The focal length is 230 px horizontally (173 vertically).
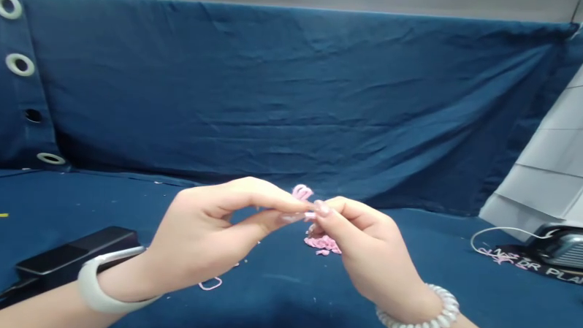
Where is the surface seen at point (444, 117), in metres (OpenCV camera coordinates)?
(0.404, -0.159, 0.626)

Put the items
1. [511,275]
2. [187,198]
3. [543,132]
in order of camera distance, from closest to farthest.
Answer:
[187,198], [511,275], [543,132]

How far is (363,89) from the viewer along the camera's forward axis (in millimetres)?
632

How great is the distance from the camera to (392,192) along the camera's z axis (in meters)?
0.765

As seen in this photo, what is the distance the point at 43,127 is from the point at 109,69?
13.77 inches

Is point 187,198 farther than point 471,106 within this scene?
No

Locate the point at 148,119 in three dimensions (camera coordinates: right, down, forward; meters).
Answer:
(-0.430, -0.174, 0.727)

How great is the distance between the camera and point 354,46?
0.596 m

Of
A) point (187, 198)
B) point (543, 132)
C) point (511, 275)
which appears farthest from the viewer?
point (543, 132)

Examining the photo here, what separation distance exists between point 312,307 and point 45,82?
1.045 metres

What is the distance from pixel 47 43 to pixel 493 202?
56.75 inches

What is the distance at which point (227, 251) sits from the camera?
0.129 m

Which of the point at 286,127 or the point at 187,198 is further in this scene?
the point at 286,127

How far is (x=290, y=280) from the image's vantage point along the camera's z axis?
1.129 feet

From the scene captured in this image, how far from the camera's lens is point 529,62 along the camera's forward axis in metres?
0.570

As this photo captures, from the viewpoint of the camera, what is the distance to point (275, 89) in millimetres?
654

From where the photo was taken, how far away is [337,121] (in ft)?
2.201

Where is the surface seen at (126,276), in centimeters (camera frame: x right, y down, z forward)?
(-10.6, 9.6, 13.9)

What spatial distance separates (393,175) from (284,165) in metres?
0.333

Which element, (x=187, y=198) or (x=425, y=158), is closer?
(x=187, y=198)

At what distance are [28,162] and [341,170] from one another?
109.2cm

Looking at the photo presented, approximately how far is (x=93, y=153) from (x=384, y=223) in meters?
0.971

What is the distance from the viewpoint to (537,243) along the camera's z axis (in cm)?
47.3
